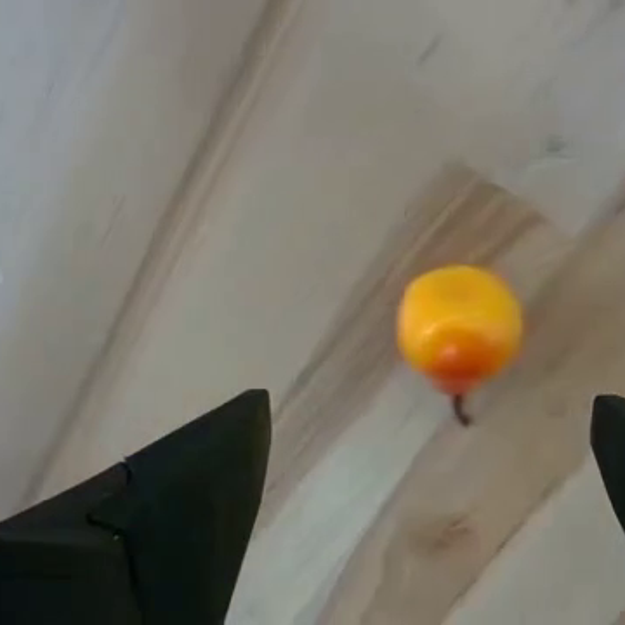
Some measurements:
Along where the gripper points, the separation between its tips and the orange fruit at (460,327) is 2.1 cm.
